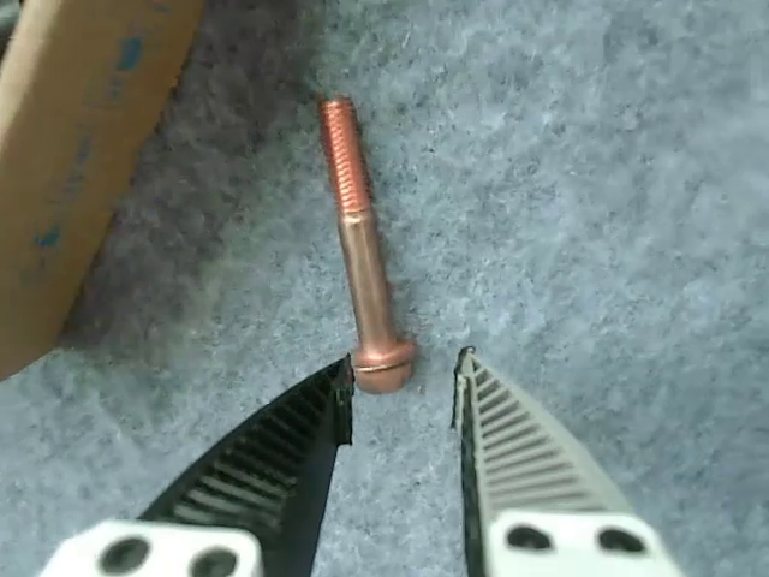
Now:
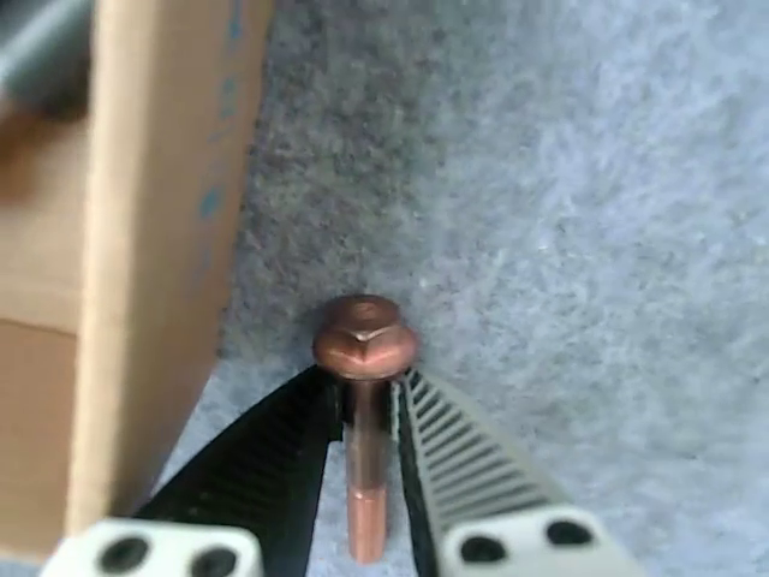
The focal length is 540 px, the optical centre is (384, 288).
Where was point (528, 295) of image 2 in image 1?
[262, 356]
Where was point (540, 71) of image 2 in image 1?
[291, 218]
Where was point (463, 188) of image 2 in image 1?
[232, 271]
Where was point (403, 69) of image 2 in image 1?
[209, 188]
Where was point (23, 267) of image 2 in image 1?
out of view
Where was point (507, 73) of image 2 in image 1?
[272, 213]
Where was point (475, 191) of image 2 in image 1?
[240, 276]
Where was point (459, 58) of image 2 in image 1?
[244, 194]
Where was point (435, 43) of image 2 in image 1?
[231, 181]
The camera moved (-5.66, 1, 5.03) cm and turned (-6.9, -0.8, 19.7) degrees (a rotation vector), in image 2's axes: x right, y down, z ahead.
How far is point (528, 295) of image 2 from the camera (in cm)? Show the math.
Match in image 1: (262, 356)
Lens distortion: small
Without the rotation = (262, 356) rotated by (6.9, 0.8, -19.7) degrees = (290, 327)
Disparity in x = 290 − 528 = -238 px
Pixels from centre = 290 − 384 = -94 px
Depth = (focal length × move right − pixels from centre × move ahead) / disparity = (540 × (-5.66) − (-94) × 5.03) / (-238) = (-3056.4 − (-472.82)) / (-238) = -2583.58 / (-238) = 10.9 cm
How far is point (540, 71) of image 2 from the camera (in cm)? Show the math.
Match in image 1: (291, 218)
Lens distortion: small
Without the rotation = (291, 218) rotated by (6.9, 0.8, -19.7) degrees = (267, 187)
Disparity in x = 267 − 540 = -273 px
Pixels from centre = 267 − 384 = -117 px
Depth = (focal length × move right − pixels from centre × move ahead) / disparity = (540 × (-5.66) − (-117) × 5.03) / (-273) = (-3056.4 − (-588.51)) / (-273) = -2467.89 / (-273) = 9.0 cm
